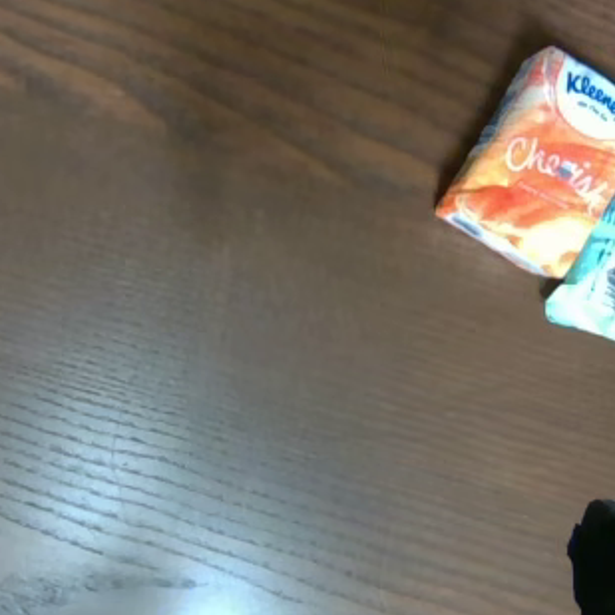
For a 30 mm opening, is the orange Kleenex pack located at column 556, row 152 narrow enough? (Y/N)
N.
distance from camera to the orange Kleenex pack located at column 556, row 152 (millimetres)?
241 mm.
